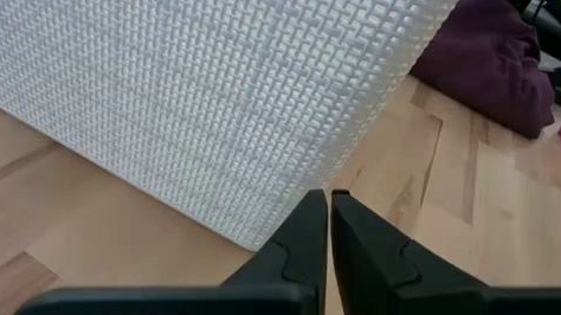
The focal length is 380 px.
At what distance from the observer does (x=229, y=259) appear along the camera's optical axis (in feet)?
0.617

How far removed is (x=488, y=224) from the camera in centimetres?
25.7

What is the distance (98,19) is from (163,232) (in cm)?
9.9

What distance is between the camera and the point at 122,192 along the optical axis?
0.196m

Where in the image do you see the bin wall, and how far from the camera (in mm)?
(208, 65), 150 mm

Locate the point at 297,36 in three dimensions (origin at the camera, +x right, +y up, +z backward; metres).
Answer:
(0.006, 0.042, -0.132)

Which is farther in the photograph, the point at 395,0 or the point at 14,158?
the point at 14,158

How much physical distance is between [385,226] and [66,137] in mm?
184

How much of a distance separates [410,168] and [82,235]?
21.0cm

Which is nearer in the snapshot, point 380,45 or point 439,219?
point 380,45

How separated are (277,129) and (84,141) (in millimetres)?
111

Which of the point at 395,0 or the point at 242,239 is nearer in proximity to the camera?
the point at 395,0

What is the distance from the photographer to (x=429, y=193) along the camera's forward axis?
262mm

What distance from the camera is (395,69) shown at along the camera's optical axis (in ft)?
0.418

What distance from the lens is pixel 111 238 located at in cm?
17.8

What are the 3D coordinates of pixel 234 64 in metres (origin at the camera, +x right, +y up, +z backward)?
(-0.017, 0.036, -0.147)

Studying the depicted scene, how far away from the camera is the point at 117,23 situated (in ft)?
0.501

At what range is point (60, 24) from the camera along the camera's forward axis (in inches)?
6.49
